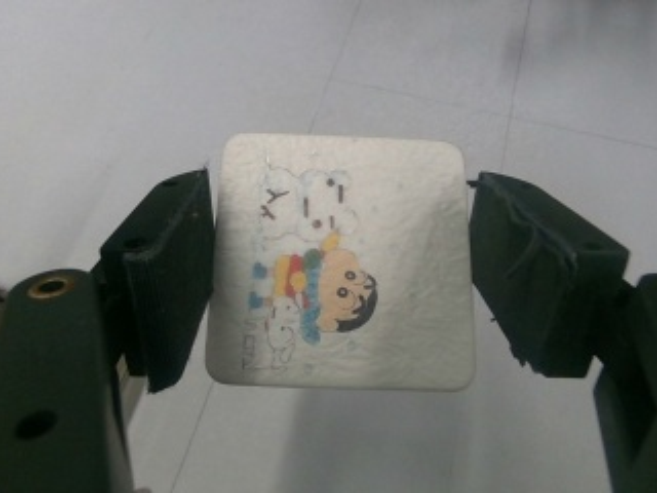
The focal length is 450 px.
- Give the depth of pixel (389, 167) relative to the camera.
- about 0.099 m
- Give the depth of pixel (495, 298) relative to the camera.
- about 0.094 m
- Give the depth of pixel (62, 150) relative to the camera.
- about 0.211 m
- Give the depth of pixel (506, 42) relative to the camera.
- about 0.241 m
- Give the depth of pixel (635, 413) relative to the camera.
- about 0.066 m
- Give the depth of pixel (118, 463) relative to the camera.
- about 0.047 m
